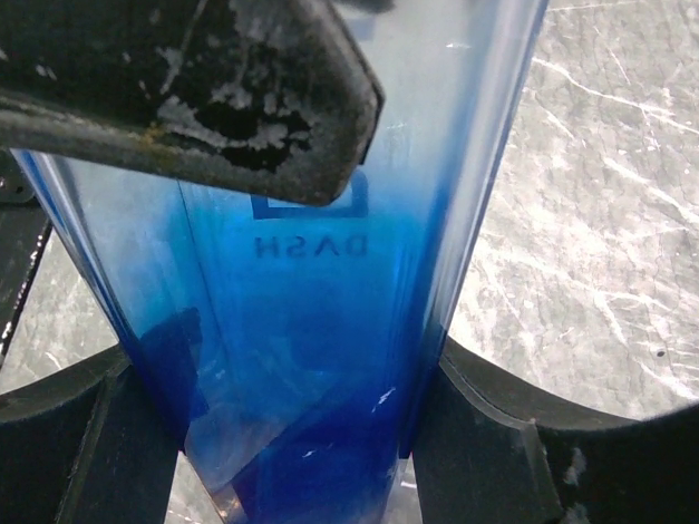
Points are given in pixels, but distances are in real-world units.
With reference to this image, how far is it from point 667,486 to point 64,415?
7.3 centimetres

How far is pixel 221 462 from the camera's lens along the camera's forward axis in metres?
0.104

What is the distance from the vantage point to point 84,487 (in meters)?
0.074

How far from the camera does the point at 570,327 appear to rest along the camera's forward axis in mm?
265

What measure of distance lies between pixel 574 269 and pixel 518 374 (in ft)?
0.220

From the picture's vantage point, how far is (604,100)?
0.310m

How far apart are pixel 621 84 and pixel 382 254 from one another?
31.5 centimetres

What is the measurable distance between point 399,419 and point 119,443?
55 millimetres

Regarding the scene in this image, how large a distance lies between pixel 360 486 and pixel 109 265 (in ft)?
0.260

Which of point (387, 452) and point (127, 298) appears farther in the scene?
point (387, 452)

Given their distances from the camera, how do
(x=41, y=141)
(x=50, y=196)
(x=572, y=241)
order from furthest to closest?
(x=572, y=241) > (x=50, y=196) > (x=41, y=141)

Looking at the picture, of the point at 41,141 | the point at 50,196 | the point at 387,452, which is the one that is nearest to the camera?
the point at 41,141

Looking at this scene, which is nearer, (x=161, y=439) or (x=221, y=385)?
(x=221, y=385)

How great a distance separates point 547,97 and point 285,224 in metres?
0.304

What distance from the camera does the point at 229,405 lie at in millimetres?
90

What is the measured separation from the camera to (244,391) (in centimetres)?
8.7

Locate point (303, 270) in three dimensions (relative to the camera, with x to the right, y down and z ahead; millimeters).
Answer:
(-7, 1, 69)

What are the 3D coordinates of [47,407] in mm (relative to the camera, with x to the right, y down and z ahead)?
(-46, 22, 70)

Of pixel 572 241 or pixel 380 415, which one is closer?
pixel 380 415

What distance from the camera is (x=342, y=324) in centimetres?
7.7

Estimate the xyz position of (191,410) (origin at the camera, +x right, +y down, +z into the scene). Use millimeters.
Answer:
(-31, 29, 93)

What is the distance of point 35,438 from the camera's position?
6.1 cm

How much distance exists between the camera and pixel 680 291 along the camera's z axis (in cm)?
26.4
